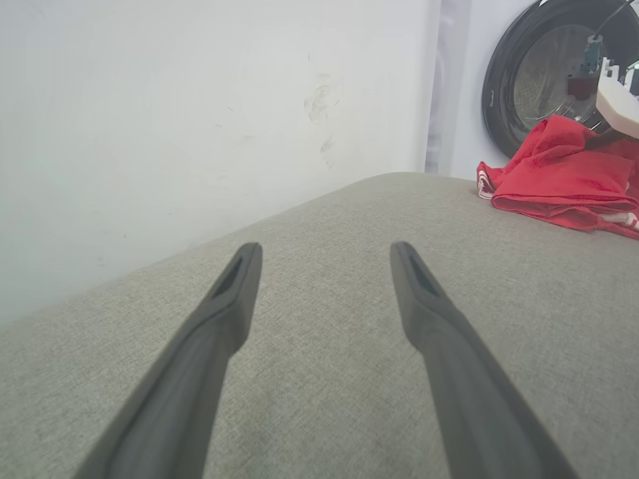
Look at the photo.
<question>What's the z-distance of the white wall located at (x=112, y=133) from the camera, in centimeters? Digits only.</question>
<answer>43.1</answer>
<question>Tell which is farther away: the garment located at (x=569, y=179) or the grey woven cushion located at (x=612, y=345).</question>
<answer>garment</answer>
<question>Quick one: depth of pixel (x=622, y=385), in centimeters? Digits only.</question>
<answer>16.3</answer>
<question>what depth is pixel (x=554, y=340) at
Use centimeters. Digits only.</question>
<answer>19.1</answer>
<question>Taking depth into account, what's the distance between pixel (x=544, y=18) and the grey woven cushion located at (x=612, y=345), in centimeters? Digits only.</question>
<answer>103.9</answer>
<question>Work out whether pixel (x=34, y=445) or pixel (x=470, y=104) is the more distant one.</question>
<answer>pixel (x=470, y=104)</answer>
<question>Camera distance of pixel (x=544, y=18), in centimeters? Digits only.</question>
<answer>82.8</answer>
<question>quick q: pixel (x=208, y=101) under 21 cm from the cam? Reply YES or NO.</question>
<answer>NO</answer>
